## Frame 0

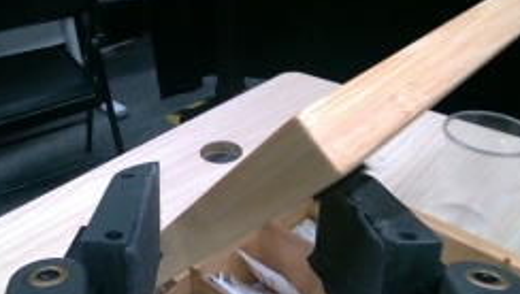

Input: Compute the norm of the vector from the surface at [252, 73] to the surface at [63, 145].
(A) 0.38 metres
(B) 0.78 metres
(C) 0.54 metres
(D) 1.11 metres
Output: (B) 0.78 metres
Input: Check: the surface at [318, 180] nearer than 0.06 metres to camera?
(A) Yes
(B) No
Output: (B) No
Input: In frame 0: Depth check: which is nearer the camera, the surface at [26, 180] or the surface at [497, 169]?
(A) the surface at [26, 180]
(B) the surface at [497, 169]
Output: (B) the surface at [497, 169]
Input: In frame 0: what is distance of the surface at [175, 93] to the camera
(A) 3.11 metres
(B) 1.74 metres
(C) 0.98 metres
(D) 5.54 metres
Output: (B) 1.74 metres
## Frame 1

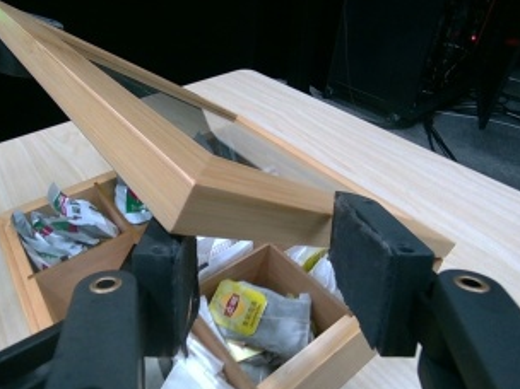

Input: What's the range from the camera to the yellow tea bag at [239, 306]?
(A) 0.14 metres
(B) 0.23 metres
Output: (B) 0.23 metres
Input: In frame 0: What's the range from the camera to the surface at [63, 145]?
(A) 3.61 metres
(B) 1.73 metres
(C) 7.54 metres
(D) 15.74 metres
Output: (B) 1.73 metres
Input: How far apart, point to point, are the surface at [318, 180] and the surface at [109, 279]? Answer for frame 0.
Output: 0.04 metres
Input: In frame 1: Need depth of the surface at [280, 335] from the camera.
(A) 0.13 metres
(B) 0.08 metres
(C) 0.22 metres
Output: (C) 0.22 metres
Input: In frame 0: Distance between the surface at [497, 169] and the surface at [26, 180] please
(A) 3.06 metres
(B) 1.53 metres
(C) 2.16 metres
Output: (B) 1.53 metres
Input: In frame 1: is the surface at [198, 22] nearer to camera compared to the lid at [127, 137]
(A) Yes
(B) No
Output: (B) No
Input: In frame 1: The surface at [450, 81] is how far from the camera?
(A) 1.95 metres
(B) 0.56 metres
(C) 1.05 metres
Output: (A) 1.95 metres
